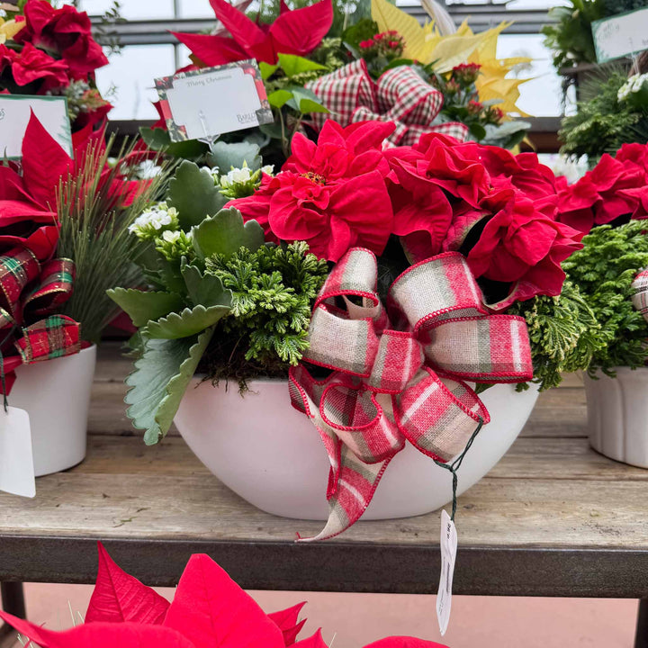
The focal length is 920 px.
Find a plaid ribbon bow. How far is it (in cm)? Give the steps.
Pixel: (400, 370)
Opposite edges: (316, 537), (467, 265)
Apparent size = √((467 − 316)² + (537 − 265)²) = 311 px
Physical size ≈ 22.7 cm
Depth = focal length × physical size / apparent size = 920 × 22.7 / 311 = 67.2 cm
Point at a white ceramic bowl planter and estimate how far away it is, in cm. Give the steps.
Pixel: (301, 462)
Opposite edges: (185, 440), (496, 462)
Apparent size = √((496 − 185)² + (462 − 440)²) = 312 px
Physical size ≈ 25.1 cm
Depth = focal length × physical size / apparent size = 920 × 25.1 / 312 = 74.0 cm
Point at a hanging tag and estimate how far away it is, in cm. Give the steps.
Pixel: (445, 571)
Opposite edges: (442, 635), (445, 510)
Apparent size = √((445 − 442)² + (635 − 510)²) = 125 px
Physical size ≈ 9.0 cm
Depth = focal length × physical size / apparent size = 920 × 9.0 / 125 = 66.2 cm
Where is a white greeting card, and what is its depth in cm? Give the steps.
Pixel: (213, 101)
Opposite edges: (161, 109), (265, 93)
Apparent size = √((265 − 161)² + (109 − 93)²) = 105 px
Physical size ≈ 10.3 cm
Depth = focal length × physical size / apparent size = 920 × 10.3 / 105 = 90.2 cm
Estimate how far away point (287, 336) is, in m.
0.688
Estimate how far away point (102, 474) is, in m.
0.894
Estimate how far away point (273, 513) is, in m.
0.794
